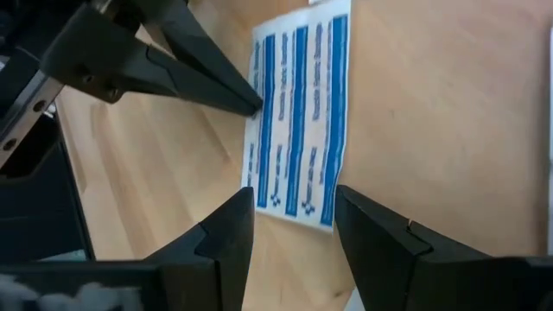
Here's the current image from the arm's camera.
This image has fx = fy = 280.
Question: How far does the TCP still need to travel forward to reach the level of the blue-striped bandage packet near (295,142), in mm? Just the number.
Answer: 18

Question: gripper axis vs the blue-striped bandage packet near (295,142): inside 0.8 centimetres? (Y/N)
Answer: N

